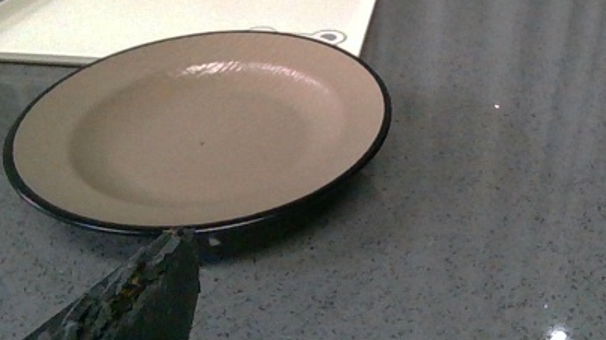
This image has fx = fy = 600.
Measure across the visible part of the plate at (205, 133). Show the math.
True size: about 21.6 cm
Edge pixels: (11, 131), (387, 131)
Size in pixels = 387 - 11 = 376 px
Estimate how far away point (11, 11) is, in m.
0.604
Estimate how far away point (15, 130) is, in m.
0.343
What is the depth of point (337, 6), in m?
0.645
